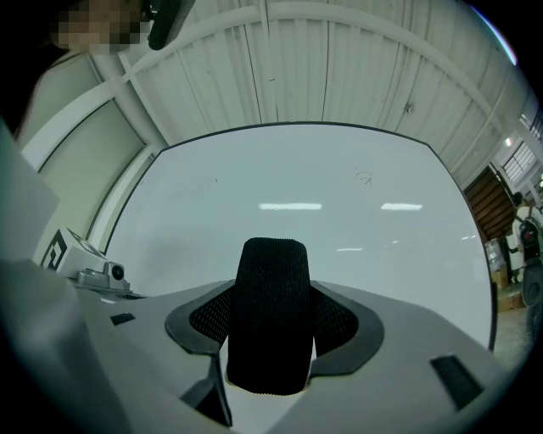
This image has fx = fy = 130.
1. Which of point (221, 144) and the whiteboard at (298, 186) is the camera farther from?
point (221, 144)
2. what depth is point (336, 107) at
about 1057 millimetres
3. Between the whiteboard at (298, 186) and point (247, 302), what's the distance?
about 206 millimetres
4. Depth of point (373, 139) minus depth of point (327, 261)?
about 126 millimetres
5. Tell me how far it is between point (250, 199) and point (221, 144).
about 252 millimetres
